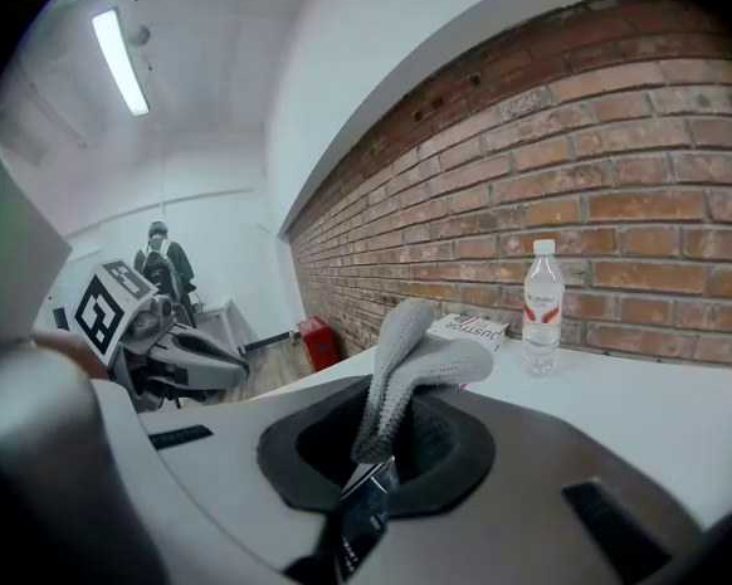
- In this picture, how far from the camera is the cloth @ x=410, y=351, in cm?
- ~10.1 cm
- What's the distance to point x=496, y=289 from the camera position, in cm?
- ~38.9 cm
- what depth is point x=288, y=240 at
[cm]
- ~244.3 cm
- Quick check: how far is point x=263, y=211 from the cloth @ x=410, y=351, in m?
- ~2.876 m
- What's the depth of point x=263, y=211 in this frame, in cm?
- ~232.7 cm
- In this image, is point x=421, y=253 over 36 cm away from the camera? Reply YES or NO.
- YES
